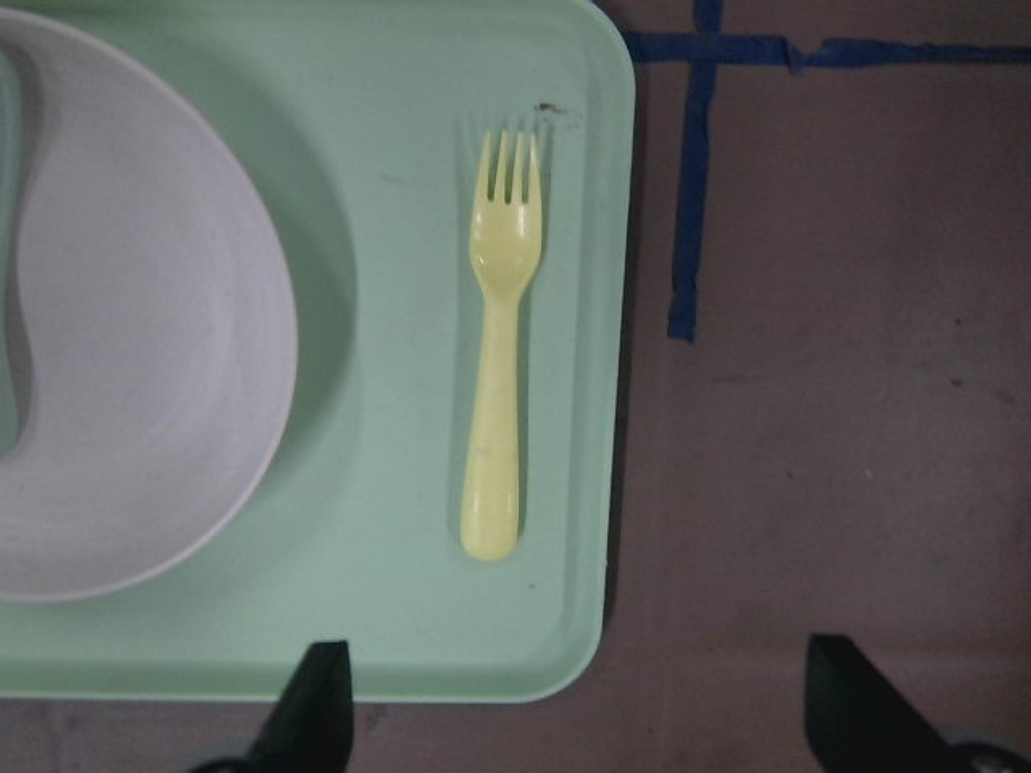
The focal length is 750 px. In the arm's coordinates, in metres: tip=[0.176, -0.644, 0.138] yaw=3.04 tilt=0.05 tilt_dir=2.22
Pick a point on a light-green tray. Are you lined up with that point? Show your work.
Light-green tray: pixel (351, 105)
Going straight down, the gripper lands at: (540, 491)
Error right in the image ≈ -0.064 m
Error up in the image ≈ 0.142 m
Image right, in the arm's axes = (cos(yaw), sin(yaw)) = (cos(3.04), sin(3.04)) = (-0.995, 0.101)
Image up, in the arm's axes = (-sin(yaw), cos(yaw)) = (-0.101, -0.995)
Move = error right × image right + error up × image up = -0.064 × (-0.995, 0.101) + 0.142 × (-0.101, -0.995) = (0.049, -0.148) m
New position = tip + move = (0.176, -0.644) + (0.049, -0.148) = (0.225, -0.792) m
Length of the move = √(0.049² + (-0.148)²) = 0.156 m
Lined up (within 0.02 m)? 0.156 ≥ 0.02, so no
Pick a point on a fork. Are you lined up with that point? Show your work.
Fork: pixel (506, 226)
Going straight down, the gripper lands at: (540, 491)
Error right in the image ≈ -0.011 m
Error up in the image ≈ 0.099 m
Image right, in the arm's axes = (cos(yaw), sin(yaw)) = (cos(3.04), sin(3.04)) = (-0.995, 0.101)
Image up, in the arm's axes = (-sin(yaw), cos(yaw)) = (-0.101, -0.995)
Move = error right × image right + error up × image up = -0.011 × (-0.995, 0.101) + 0.099 × (-0.101, -0.995) = (0.001, -0.100) m
New position = tip + move = (0.176, -0.644) + (0.001, -0.100) = (0.177, -0.744) m
Length of the move = √(0.001² + (-0.100)²) = 0.100 m
Lined up (within 0.02 m)? 0.100 ≥ 0.02, so no
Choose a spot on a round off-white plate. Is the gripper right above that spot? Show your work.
Round off-white plate: pixel (158, 322)
Going straight down, the gripper lands at: (540, 491)
Error right in the image ≈ -0.137 m
Error up in the image ≈ 0.068 m
Image right, in the arm's axes = (cos(yaw), sin(yaw)) = (cos(3.04), sin(3.04)) = (-0.995, 0.101)
Image up, in the arm's axes = (-sin(yaw), cos(yaw)) = (-0.101, -0.995)
Move = error right × image right + error up × image up = -0.137 × (-0.995, 0.101) + 0.068 × (-0.101, -0.995) = (0.129, -0.081) m
New position = tip + move = (0.176, -0.644) + (0.129, -0.081) = (0.305, -0.725) m
Length of the move = √(0.129² + (-0.081)²) = 0.152 m
Lined up (within 0.02 m)? 0.152 ≥ 0.02, so no
